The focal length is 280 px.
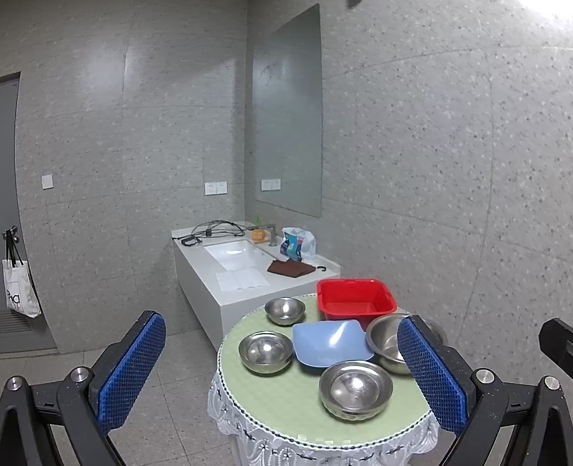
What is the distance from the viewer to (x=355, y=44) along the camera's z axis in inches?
38.33

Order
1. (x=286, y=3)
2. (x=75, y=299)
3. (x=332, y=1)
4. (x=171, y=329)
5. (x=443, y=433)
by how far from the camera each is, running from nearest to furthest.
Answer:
(x=443, y=433), (x=332, y=1), (x=286, y=3), (x=75, y=299), (x=171, y=329)

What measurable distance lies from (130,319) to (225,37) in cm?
238.6

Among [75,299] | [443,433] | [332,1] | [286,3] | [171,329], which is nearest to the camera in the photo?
[443,433]

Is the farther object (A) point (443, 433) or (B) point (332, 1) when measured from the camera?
(B) point (332, 1)

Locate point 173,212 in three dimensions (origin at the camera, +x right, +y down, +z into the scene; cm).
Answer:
(-83.4, -15.1, 191.3)

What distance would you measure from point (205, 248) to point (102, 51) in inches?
64.88

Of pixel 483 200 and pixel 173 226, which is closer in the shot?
pixel 483 200

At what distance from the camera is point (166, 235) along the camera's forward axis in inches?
75.48

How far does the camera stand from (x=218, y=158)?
201.2 centimetres

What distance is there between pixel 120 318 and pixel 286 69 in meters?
2.150

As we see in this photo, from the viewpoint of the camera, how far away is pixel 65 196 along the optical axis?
4.706 ft

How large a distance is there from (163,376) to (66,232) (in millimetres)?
1218

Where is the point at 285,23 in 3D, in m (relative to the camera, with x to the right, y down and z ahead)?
(0.007, -1.313, 1.362)

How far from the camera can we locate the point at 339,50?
1.063m

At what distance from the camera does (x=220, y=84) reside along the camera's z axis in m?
1.863

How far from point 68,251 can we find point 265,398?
6.030 feet

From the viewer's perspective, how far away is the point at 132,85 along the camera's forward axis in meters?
1.515

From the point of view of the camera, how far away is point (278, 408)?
46.7 centimetres

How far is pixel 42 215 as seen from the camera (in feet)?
4.447

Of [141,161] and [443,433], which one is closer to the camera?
[443,433]

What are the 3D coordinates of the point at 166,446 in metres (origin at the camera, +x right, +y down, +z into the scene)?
(-0.627, 1.135, 1.030)

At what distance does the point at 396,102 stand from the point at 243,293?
3.184 feet
